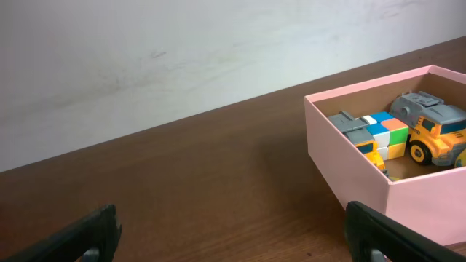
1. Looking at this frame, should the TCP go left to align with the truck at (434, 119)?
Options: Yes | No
No
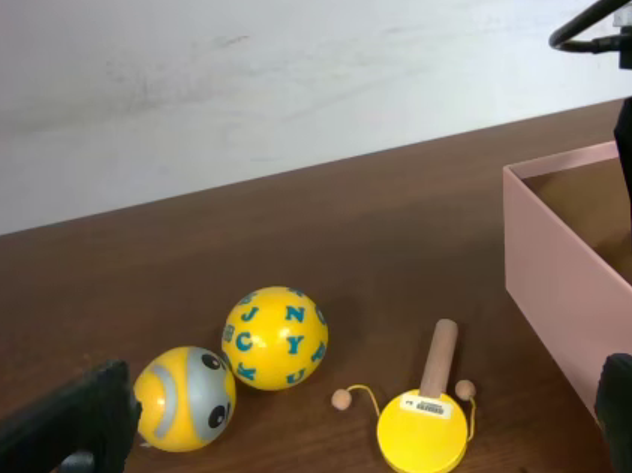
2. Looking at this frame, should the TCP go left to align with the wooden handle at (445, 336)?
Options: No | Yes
No
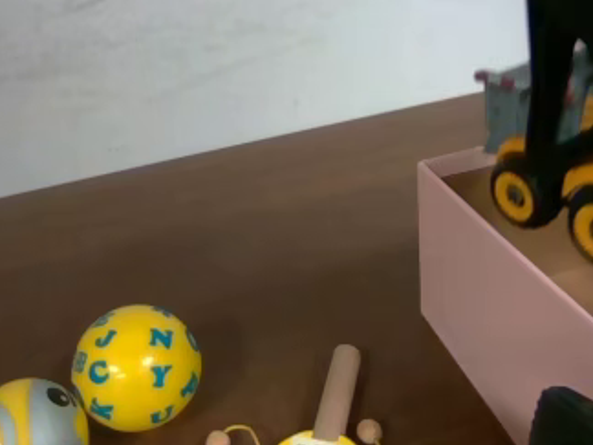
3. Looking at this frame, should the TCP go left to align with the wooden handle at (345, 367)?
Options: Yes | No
No
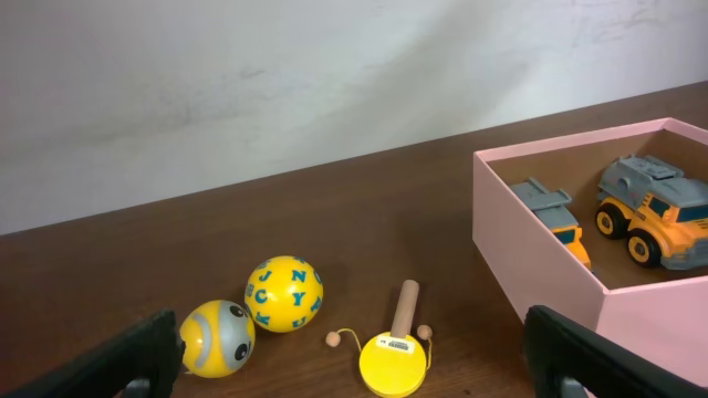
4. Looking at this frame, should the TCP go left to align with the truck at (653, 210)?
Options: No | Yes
No
